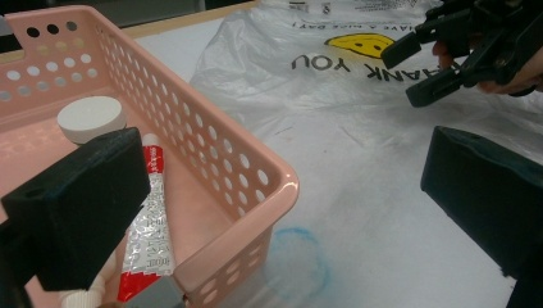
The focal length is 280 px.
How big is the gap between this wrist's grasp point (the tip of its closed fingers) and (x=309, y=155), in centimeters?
15.0

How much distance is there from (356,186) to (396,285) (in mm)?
80

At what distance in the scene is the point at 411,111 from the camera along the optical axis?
311 millimetres

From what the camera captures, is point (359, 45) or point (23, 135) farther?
point (359, 45)

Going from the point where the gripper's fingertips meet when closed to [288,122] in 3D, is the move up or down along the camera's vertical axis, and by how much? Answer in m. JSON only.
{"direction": "up", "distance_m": 0.028}

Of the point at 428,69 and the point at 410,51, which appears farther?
the point at 428,69

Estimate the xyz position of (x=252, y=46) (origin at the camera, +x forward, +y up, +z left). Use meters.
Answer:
(0.391, 0.151, 0.027)

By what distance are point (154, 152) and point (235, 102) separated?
116 mm

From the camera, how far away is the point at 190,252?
18.2cm

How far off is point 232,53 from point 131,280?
30.4cm

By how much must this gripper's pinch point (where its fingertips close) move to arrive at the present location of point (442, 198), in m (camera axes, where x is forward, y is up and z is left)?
(-0.032, -0.017, -0.042)

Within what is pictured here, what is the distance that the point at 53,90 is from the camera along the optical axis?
10.75 inches

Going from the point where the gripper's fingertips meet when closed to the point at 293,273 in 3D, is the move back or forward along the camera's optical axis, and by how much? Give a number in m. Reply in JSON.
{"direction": "forward", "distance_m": 0.070}

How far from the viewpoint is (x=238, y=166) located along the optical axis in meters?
0.16

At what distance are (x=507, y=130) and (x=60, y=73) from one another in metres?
0.46

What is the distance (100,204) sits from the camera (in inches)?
2.48

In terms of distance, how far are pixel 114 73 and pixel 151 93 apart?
9.5 centimetres

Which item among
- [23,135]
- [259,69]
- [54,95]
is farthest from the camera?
[259,69]

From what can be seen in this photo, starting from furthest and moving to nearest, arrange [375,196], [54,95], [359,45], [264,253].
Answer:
1. [359,45]
2. [54,95]
3. [375,196]
4. [264,253]

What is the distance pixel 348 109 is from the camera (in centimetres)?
30.5

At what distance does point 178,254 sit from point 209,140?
0.254ft

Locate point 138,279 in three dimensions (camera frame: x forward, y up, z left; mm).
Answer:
(156, -70, 75)

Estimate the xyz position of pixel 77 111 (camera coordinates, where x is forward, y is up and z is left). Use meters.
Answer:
(0.191, 0.030, 0.134)

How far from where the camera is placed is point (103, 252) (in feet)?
0.21

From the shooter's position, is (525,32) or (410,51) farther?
(410,51)

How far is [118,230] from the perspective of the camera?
0.07 m

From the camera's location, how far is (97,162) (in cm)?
6.3
